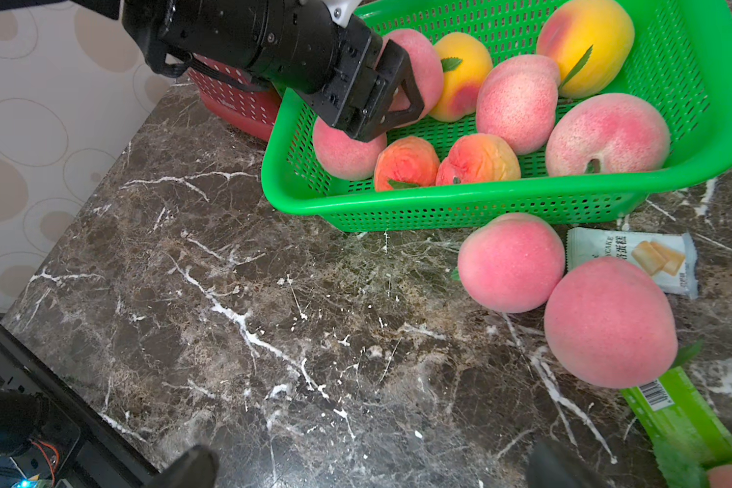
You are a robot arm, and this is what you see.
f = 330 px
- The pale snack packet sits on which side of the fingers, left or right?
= right
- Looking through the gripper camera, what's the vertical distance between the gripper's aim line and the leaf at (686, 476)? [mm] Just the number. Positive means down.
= +100
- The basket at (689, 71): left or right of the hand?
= right
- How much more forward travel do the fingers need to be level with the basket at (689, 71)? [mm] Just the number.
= 221
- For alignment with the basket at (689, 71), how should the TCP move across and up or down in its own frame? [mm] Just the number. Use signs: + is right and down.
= +232, -102
